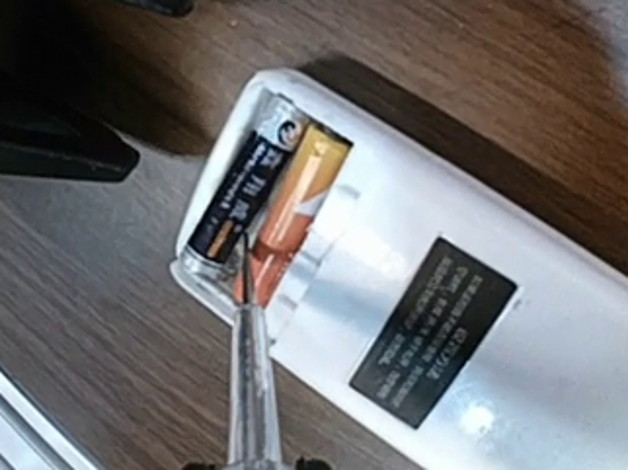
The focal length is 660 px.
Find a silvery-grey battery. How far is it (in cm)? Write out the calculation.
Location: (260, 162)
Edge pixels: (224, 176), (266, 200)
Size in pixels = √((266 − 224)² + (200 − 176)²) = 48 px
True size ≈ 1.0 cm
Depth = focal length × true size / size in pixels = 660 × 1.0 / 48 = 13.8 cm
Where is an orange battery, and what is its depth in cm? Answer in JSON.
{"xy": [320, 156], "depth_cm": 12.6}
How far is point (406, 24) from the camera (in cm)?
13.0
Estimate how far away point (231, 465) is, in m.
0.09
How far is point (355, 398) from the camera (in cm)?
12.4
